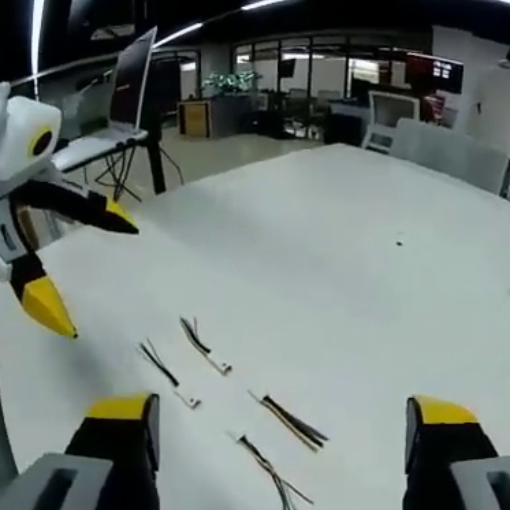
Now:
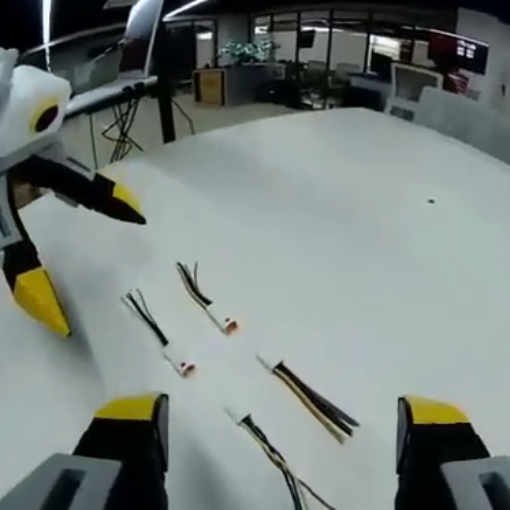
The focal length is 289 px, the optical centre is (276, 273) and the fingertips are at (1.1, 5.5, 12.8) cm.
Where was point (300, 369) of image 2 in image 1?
[282, 400]
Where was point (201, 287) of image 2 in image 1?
[201, 338]
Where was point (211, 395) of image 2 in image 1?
[215, 422]
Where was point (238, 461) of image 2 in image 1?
[237, 472]
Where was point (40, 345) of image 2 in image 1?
[61, 374]
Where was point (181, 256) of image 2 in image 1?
[181, 310]
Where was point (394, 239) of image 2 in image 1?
[367, 281]
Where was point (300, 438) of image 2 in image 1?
[284, 450]
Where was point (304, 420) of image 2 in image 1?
[287, 437]
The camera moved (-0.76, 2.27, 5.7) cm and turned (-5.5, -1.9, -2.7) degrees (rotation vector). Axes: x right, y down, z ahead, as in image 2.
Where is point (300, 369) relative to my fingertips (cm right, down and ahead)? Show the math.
Same point in image 1: (282, 400)
Lens distortion: small
Without the rotation = (282, 400) rotated by (5.5, 1.9, 2.7) degrees = (286, 369)
Parallax in x = 286 - 300 = -14 px
Pixels from centre = 286 - 276 = 10 px
Depth = (focal length * move right - pixels from centre * move ahead) / parallax = (289 * (-0.76) - 10 * 5.7) / (-14) = (-219.64 - 57) / (-14) = -276.64 / (-14) = 19.8 cm
Right of the camera ~ 1.7 cm
Down from the camera ~ 6.9 cm
From the fingertips = (right, down, depth) - fingertips = (1.7, 6.9, 19.8) - (1.1, 5.5, 12.8) = (0.6, 1.4, 7.0) cm
Between the fingers? no
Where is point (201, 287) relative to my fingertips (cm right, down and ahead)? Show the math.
Same point in image 1: (201, 338)
Lens distortion: too large to triangulate
Estimated depth ~ 24.6 cm
Right of the camera = (x - centre x) * depth / focal length = (201 - 276) * 24.6 / 289 = -6.4 cm
Down from the camera = (y - centre y) * depth / focal length = (287 - 273) * 24.6 / 289 = 1.2 cm
From the fingertips = (right, down, depth) - fingertips = (-6.4, 1.2, 24.6) - (1.1, 5.5, 12.8) = (-7.5, -4.3, 11.8) cm
Between the fingers? no
